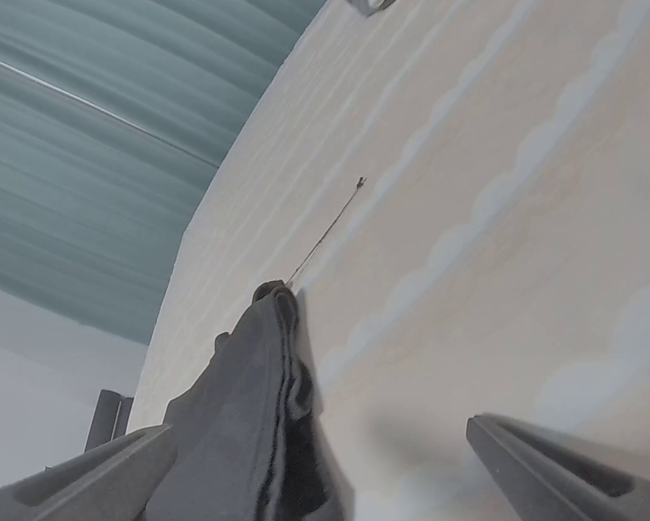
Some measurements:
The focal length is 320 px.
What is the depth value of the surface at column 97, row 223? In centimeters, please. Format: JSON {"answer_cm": 165.6}
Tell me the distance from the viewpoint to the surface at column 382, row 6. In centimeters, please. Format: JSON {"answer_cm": 34.8}
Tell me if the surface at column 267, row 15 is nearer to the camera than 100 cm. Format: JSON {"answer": false}
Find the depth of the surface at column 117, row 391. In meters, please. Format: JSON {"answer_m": 1.934}
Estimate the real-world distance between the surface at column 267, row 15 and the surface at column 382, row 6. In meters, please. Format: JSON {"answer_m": 1.246}
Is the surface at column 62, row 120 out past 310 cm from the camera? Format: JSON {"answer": false}
